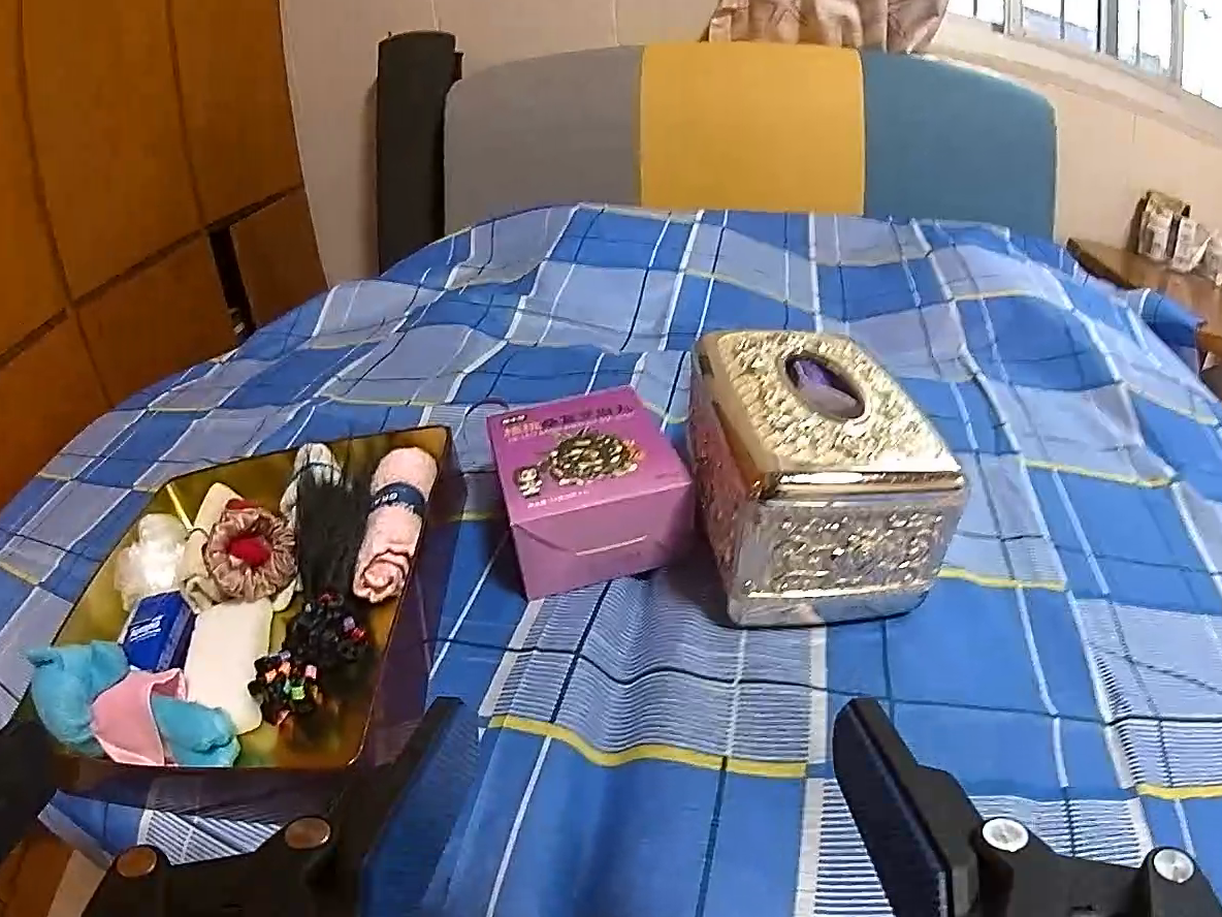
Claim one: the tissue box located at column 596, row 489 is bigger than the brown scrunchie. Claim two: the brown scrunchie is bigger than the tissue box located at column 596, row 489. Which claim is true, claim one or claim two? -> Claim one.
Looking at this photo's reflection in a mirror, which side of the picture is the brown scrunchie on, right or left? -> Right.
Cutting the print down the middle and keeping only the left piece, would you still have most of the brown scrunchie? -> Yes.
Suppose the brown scrunchie gets the label 'smaller item' and the tissue box located at column 596, row 489 gets 'larger item'. Is that labeling mistaken? -> No.
